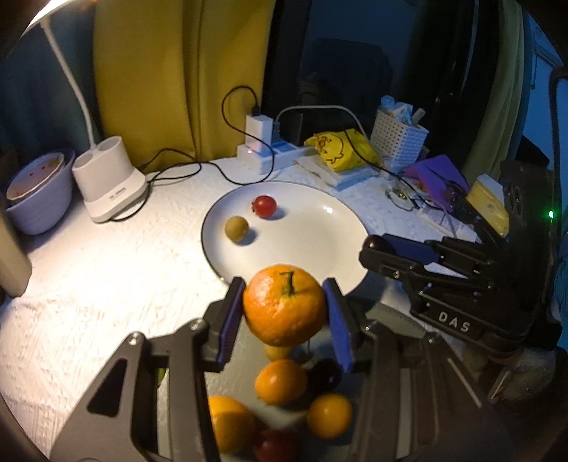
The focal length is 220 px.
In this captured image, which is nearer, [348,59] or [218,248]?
[218,248]

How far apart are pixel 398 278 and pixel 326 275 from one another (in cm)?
9.0

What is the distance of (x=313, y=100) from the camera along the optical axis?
0.431 metres

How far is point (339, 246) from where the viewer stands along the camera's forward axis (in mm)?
245

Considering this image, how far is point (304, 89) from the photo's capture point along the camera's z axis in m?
0.406

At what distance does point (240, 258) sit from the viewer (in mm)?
216

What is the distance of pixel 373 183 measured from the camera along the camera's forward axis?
376 mm

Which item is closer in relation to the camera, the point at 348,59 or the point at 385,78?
the point at 348,59

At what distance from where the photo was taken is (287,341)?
9.3cm

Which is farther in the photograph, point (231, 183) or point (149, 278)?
point (231, 183)

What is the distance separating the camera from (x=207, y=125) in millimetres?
311

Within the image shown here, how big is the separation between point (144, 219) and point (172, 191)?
67 mm

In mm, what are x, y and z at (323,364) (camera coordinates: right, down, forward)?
(29, 98, 135)

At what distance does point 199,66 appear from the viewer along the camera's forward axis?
23.0 centimetres

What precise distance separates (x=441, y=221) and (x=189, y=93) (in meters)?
0.455

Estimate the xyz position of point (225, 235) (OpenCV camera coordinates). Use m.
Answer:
(-0.061, 0.006, 0.227)

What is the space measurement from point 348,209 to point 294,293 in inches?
7.46
